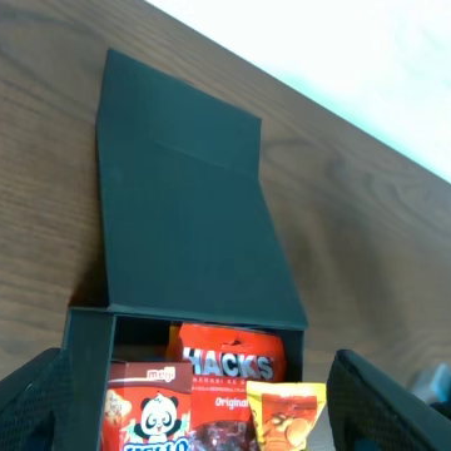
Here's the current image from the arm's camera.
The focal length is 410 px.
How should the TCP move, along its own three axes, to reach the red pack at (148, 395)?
The gripper should go 0.033 meters left, 0.153 meters down and 0.127 meters forward.

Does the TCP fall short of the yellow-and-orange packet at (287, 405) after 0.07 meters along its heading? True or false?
true

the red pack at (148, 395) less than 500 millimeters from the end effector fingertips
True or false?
true

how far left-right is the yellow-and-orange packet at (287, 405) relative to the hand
My estimate is 0.074 meters right.

